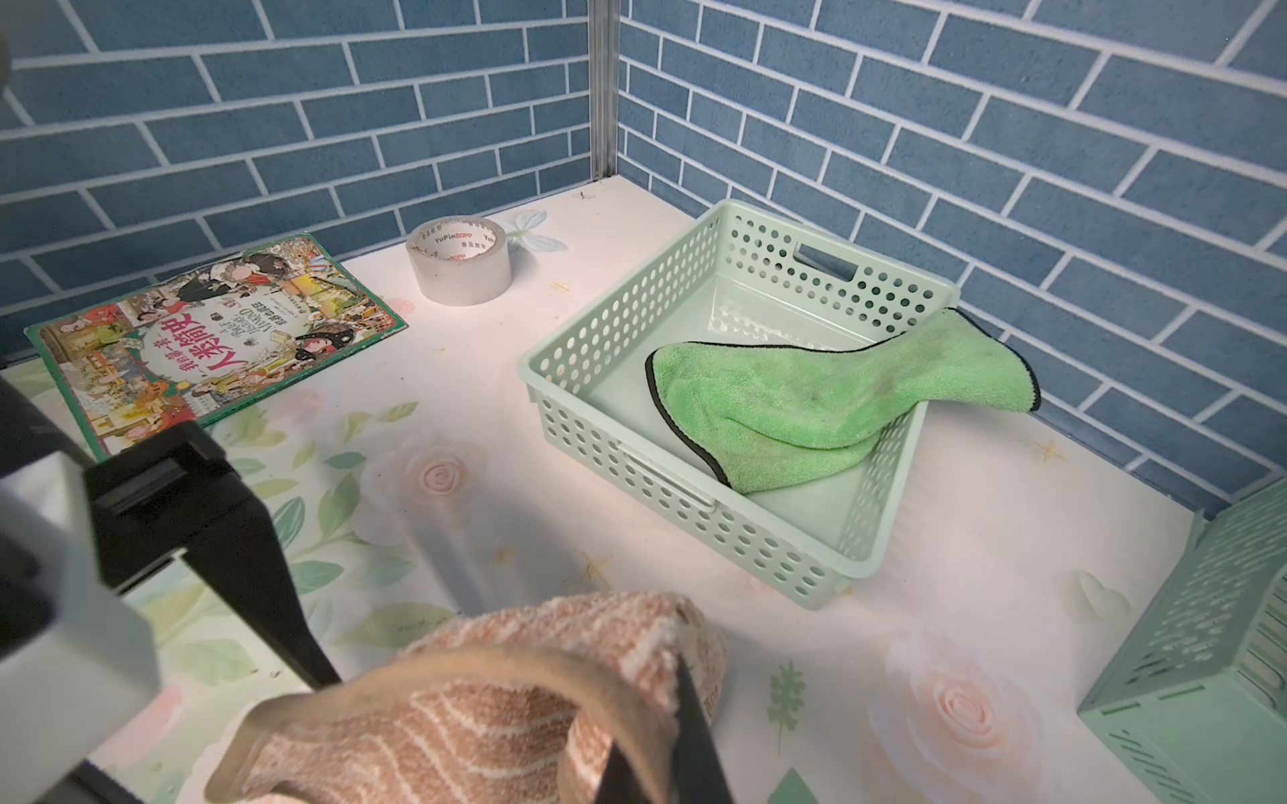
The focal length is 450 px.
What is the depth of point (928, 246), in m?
0.47
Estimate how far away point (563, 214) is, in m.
0.62
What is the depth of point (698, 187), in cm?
64.2
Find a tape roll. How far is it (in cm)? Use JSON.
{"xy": [462, 241], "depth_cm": 50.5}
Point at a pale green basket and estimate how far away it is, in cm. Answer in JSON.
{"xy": [1182, 701], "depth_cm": 22.9}
